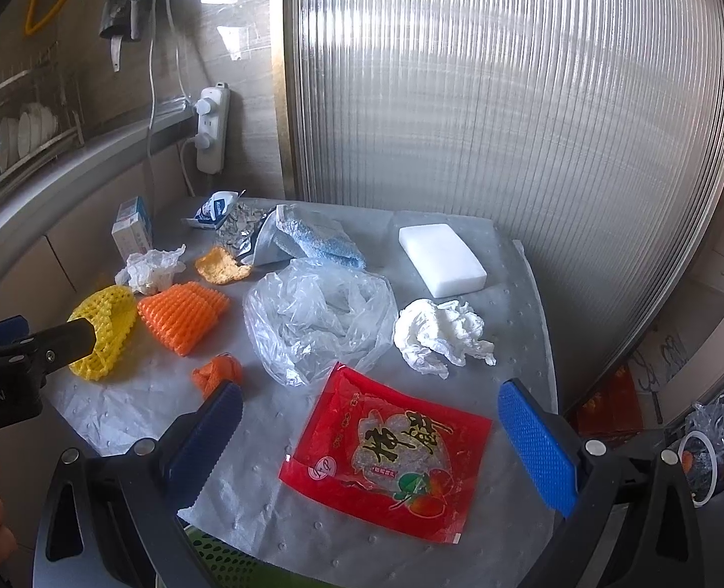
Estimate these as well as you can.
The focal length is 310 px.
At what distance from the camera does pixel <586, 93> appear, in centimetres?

27.1 centimetres

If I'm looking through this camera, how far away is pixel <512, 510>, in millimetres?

147 millimetres

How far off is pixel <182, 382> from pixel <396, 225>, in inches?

11.8 inches

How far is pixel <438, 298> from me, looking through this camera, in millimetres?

290 millimetres

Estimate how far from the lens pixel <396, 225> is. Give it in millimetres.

384 millimetres

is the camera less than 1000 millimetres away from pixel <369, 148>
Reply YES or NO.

YES

